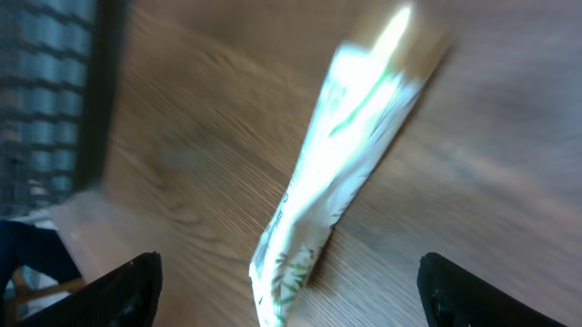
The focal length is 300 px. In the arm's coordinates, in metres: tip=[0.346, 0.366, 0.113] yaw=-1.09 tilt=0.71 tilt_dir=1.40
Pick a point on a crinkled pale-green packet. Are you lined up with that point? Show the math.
Crinkled pale-green packet: at (385, 62)
Spot straight below the gripper: (387, 214)
Error right in the image ≈ 0.011 m
Error up in the image ≈ 0.081 m
Image right, in the arm's axes = (cos(yaw), sin(yaw)) = (cos(-1.09), sin(-1.09)) = (0.462, -0.887)
Image up, in the arm's axes = (-sin(yaw), cos(yaw)) = (0.887, 0.462)
Move = error right × image right + error up × image up = 0.011 × (0.462, -0.887) + 0.081 × (0.887, 0.462) = (0.077, 0.028) m
New position = tip + move = (0.346, 0.366) + (0.077, 0.028) = (0.423, 0.394) m
Length of the move = √(0.077² + 0.028²) = 0.082 m
Lined up (within 0.02 m)? 0.082 ≥ 0.02, so no
